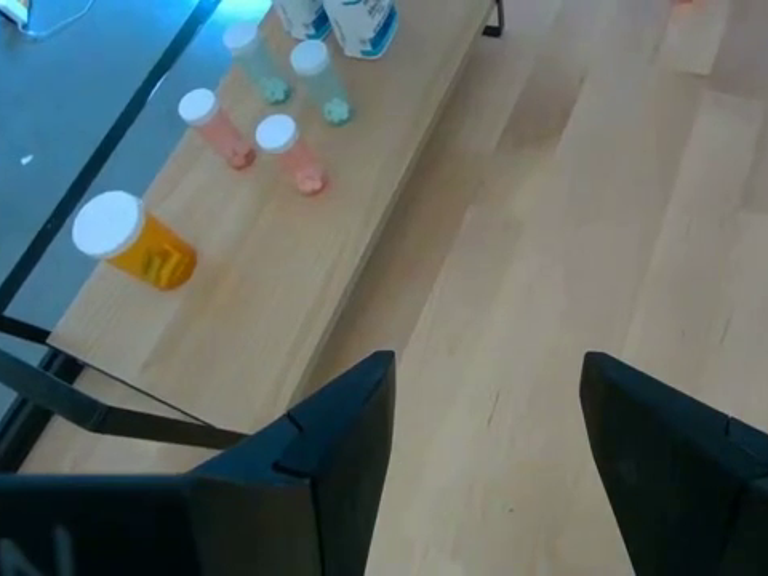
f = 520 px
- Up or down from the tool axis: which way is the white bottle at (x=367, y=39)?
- Move the gripper up.
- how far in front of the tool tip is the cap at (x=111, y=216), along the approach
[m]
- 0.22 m along the approach axis.
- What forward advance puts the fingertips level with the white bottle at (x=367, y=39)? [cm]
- 35 cm forward.
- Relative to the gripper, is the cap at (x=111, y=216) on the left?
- yep
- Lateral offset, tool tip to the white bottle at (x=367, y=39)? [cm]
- Best guess: 7 cm left.
